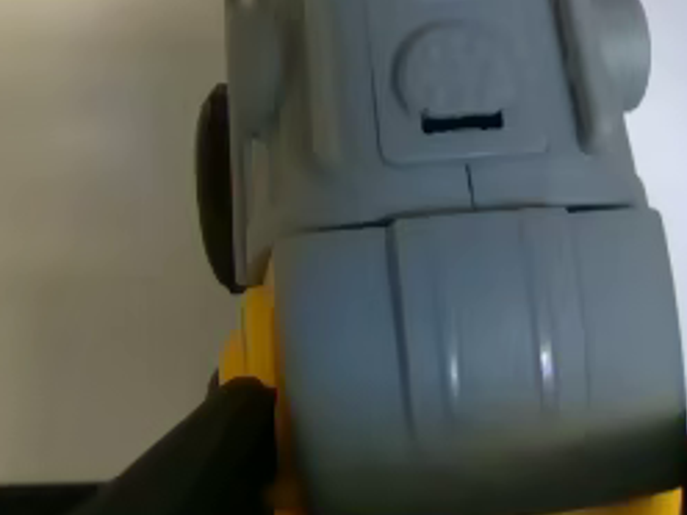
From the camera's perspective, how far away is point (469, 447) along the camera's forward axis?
0.08m

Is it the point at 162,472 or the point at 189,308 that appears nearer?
the point at 162,472

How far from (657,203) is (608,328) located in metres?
0.10

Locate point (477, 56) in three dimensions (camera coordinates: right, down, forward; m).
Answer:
(0.014, -0.021, 0.090)

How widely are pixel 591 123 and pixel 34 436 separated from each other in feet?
0.37

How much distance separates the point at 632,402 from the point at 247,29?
5.6 centimetres

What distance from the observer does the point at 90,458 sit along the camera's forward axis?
0.523ft

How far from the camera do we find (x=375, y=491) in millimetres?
84

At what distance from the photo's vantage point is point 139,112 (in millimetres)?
178

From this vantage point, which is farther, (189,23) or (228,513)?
(189,23)

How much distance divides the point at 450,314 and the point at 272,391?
0.069 ft

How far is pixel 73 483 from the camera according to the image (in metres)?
0.16

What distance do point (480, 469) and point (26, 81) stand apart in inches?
5.26

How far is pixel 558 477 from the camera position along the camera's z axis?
0.08 m

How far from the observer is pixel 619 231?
0.285 ft

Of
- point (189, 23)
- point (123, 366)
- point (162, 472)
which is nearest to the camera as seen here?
point (162, 472)

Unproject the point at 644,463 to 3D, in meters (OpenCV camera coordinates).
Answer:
(0.029, 0.019, 0.085)

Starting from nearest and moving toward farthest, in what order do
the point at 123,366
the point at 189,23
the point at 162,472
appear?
the point at 162,472 < the point at 123,366 < the point at 189,23

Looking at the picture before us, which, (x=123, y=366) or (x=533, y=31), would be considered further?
(x=123, y=366)

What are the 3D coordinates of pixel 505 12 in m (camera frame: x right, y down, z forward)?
(0.017, -0.026, 0.093)

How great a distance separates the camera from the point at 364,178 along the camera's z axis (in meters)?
0.09

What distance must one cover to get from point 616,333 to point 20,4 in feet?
0.49

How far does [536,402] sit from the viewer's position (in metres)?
0.08
